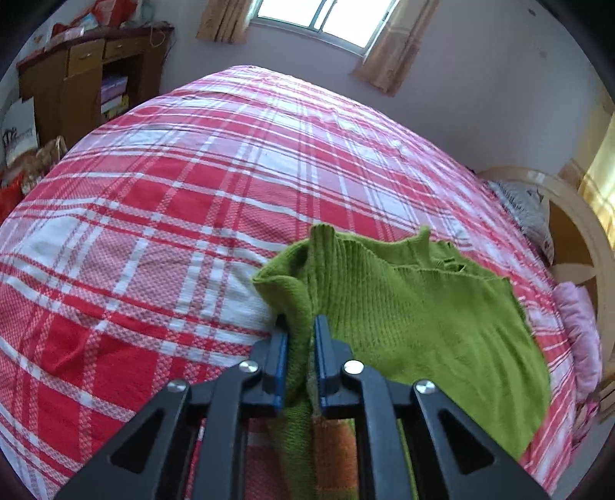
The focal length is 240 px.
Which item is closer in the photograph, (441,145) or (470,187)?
(470,187)

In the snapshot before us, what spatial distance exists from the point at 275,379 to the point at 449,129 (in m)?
2.407

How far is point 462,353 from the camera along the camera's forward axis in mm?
160

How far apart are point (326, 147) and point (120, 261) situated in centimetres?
32.1

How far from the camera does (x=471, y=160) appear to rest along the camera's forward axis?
69.43 inches

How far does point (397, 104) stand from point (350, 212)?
194.5 cm

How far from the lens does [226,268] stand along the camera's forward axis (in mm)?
140

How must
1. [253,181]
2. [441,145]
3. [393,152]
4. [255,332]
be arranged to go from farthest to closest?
[441,145] > [393,152] > [253,181] > [255,332]

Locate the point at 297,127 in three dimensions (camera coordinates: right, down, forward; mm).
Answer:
(-5, -228, 351)

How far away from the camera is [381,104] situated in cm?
153.2

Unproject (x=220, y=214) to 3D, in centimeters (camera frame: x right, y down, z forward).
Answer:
(-5.9, -3.5, 16.5)

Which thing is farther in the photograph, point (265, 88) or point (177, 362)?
point (265, 88)

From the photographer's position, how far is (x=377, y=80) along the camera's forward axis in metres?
1.301

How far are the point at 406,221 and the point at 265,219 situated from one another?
193mm

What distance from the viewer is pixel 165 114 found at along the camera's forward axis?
0.247m

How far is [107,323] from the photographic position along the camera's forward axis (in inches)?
3.47

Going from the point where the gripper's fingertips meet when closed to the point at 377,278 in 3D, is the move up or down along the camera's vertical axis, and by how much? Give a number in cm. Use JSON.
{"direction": "up", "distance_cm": 2.3}

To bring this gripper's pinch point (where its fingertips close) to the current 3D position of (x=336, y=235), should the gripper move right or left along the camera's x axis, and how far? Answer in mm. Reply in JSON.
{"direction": "right", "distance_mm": 26}

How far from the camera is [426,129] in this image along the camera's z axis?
163.5cm

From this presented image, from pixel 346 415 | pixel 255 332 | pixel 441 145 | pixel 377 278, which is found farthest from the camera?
pixel 441 145

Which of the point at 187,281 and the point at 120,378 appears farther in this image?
the point at 187,281

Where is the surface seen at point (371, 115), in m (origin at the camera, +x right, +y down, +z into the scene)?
(0.285, -0.585, 0.775)

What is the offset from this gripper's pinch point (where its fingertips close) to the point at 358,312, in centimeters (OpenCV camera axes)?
(3.8, -0.2, 1.6)

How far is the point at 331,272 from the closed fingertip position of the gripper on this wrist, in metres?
0.039

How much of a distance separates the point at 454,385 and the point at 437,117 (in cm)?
224.5

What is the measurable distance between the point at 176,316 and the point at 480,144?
2687 millimetres

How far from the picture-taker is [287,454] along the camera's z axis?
7.9 centimetres
